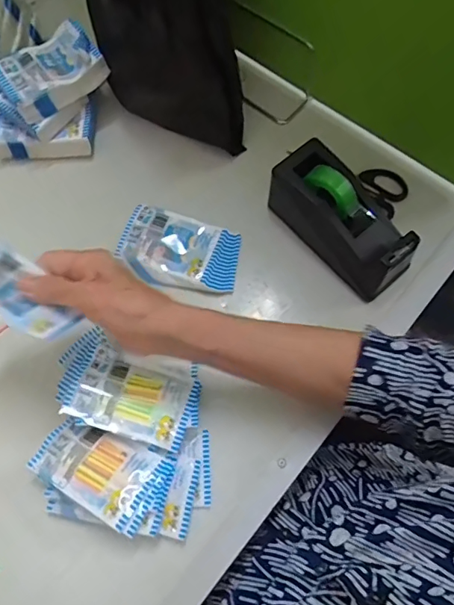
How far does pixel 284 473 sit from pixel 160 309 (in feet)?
0.629

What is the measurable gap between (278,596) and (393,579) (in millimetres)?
125

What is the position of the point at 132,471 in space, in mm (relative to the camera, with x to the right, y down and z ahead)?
(-79, 141, 406)

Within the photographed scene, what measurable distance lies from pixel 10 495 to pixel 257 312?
0.921ft

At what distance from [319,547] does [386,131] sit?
2.304 feet

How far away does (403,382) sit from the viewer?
35.6 centimetres

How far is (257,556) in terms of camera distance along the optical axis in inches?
17.51

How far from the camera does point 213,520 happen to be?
42.6 cm

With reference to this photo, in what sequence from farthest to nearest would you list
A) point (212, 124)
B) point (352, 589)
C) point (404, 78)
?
1. point (404, 78)
2. point (212, 124)
3. point (352, 589)

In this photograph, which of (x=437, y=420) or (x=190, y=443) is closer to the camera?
(x=437, y=420)

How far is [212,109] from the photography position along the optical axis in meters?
0.484

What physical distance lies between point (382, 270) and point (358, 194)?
0.247 feet

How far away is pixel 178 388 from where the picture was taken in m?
0.434

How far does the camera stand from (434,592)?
0.256 meters

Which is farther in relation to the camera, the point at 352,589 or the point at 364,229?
the point at 364,229

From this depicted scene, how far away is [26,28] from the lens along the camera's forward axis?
0.569m

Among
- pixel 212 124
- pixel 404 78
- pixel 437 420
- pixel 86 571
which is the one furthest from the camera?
pixel 404 78

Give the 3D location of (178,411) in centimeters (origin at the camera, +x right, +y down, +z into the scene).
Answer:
(-4.3, 9.5, 42.4)

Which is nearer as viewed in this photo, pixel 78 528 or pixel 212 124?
pixel 78 528

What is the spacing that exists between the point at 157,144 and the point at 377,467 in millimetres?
429

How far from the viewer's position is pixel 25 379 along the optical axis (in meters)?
0.478

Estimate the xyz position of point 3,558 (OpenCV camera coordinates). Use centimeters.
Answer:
(-19.2, 22.0, 41.7)

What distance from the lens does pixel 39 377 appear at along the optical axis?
479 mm
